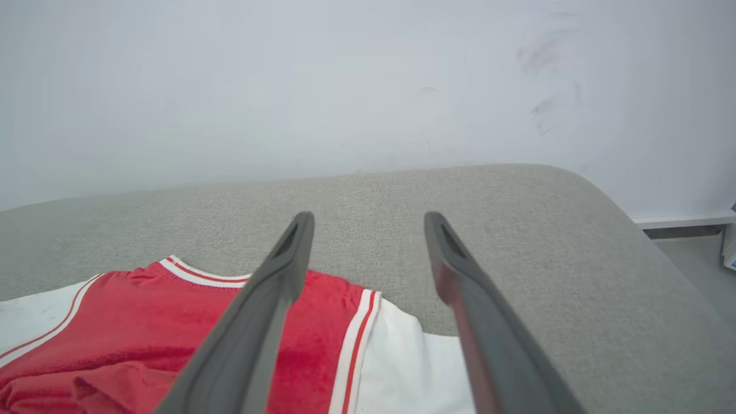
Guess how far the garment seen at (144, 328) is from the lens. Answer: About 228 mm.
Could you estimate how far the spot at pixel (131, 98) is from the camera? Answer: About 513 mm from the camera.
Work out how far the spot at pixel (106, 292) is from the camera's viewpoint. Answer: Close to 262 mm.
